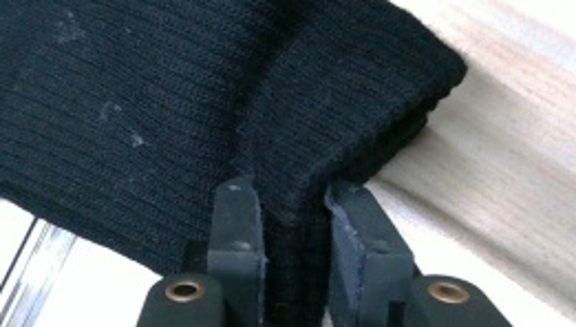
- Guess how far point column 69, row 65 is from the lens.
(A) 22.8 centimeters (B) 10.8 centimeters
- B
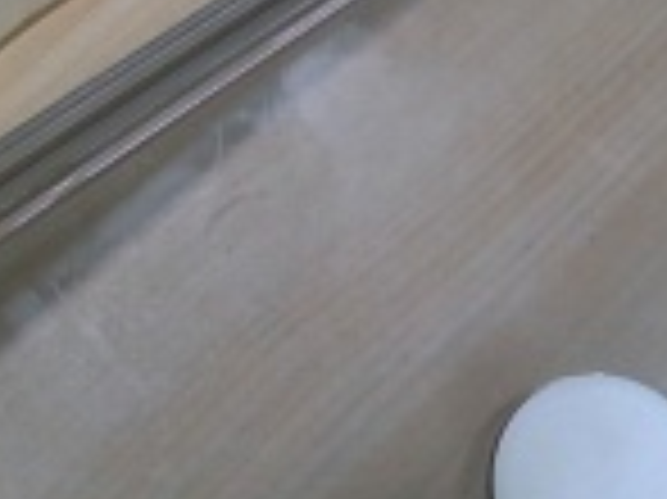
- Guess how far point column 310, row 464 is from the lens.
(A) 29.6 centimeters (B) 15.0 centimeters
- B
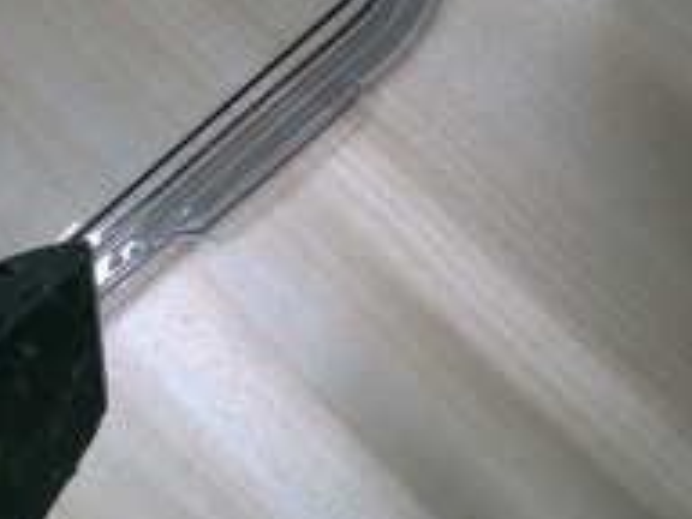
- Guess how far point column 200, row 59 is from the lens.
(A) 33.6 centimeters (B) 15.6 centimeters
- B
